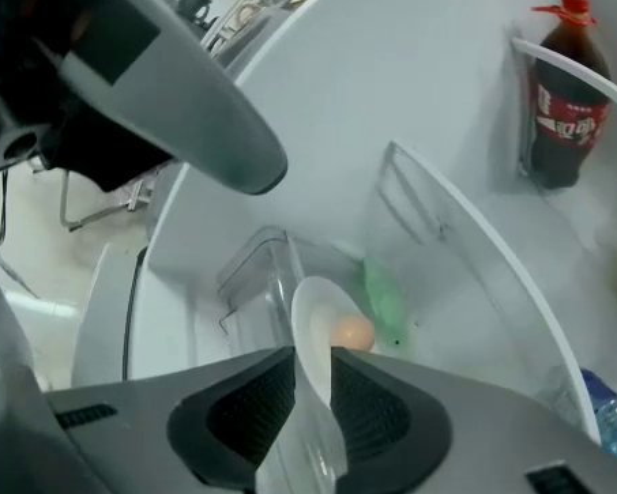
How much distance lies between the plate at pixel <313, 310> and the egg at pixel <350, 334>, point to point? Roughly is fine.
about 4 centimeters
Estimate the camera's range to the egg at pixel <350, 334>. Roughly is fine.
about 18 centimeters
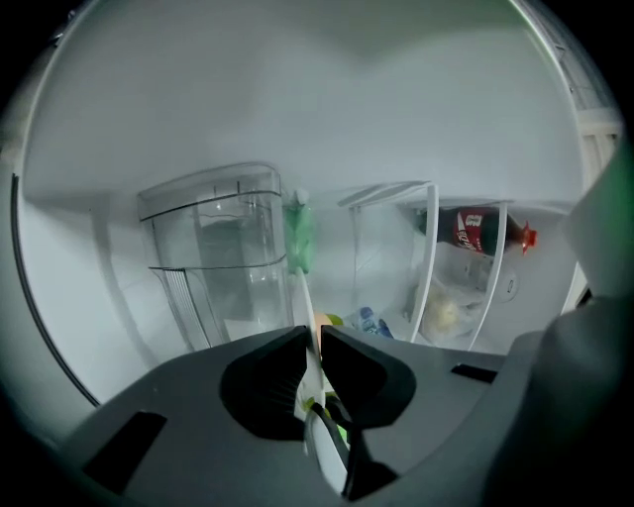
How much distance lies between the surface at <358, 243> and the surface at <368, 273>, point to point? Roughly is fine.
about 11 centimeters
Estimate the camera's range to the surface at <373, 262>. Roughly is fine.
about 45 centimeters
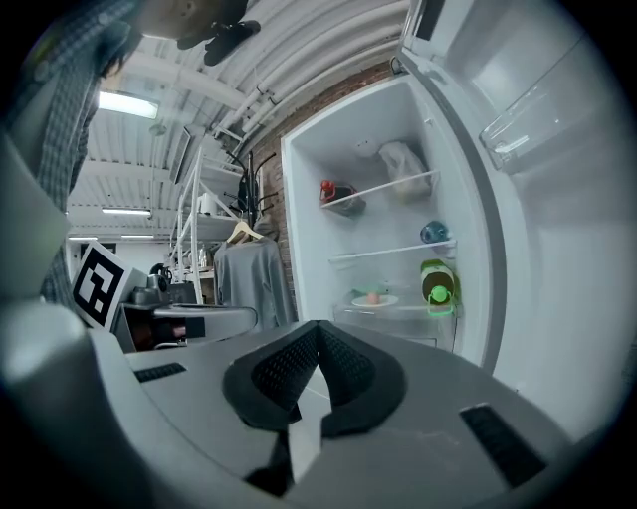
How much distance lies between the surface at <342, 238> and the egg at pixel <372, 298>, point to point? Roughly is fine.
about 31 centimeters
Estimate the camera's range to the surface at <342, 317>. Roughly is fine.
about 47 centimeters
